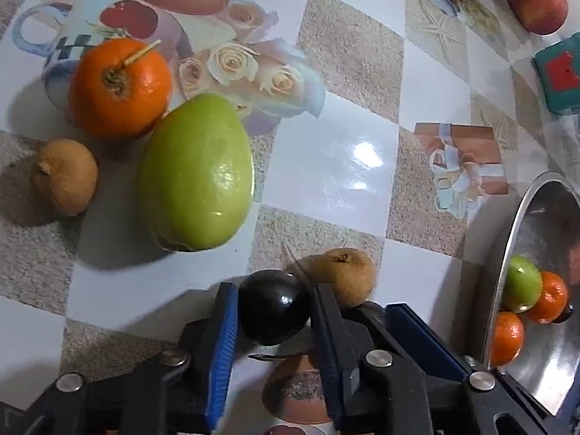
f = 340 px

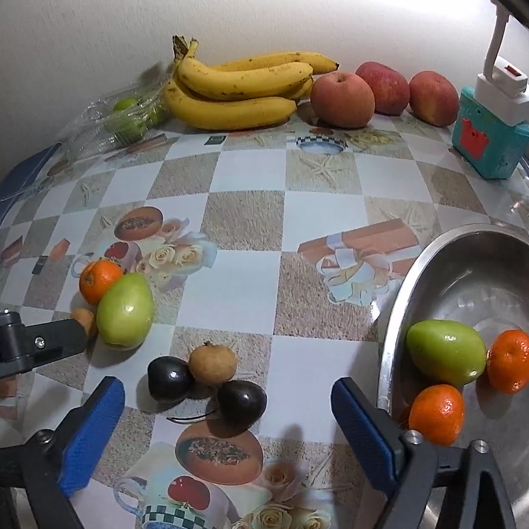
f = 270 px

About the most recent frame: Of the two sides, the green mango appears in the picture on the right.
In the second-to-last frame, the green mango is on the left.
